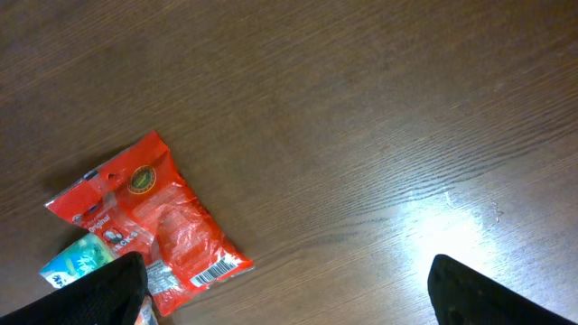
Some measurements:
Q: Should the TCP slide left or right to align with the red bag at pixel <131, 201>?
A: Left, judging by the image.
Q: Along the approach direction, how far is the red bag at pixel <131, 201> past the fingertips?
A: 153 millimeters.
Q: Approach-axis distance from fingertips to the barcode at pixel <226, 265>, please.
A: 145 millimeters in the pointing direction.
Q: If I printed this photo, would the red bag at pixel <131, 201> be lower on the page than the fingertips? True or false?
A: False.
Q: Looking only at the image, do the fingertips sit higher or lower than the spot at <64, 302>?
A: The fingertips are higher in the image.
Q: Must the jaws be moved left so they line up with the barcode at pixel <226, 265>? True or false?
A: True.
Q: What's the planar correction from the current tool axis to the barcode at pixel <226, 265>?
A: In the end effector's frame, pointing the fingers straight at the barcode at pixel <226, 265> calls for a shift of 60 millimeters to the left and 140 millimeters down.
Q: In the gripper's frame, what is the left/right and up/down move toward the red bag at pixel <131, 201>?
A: It's 142 millimeters to the left and 73 millimeters down.
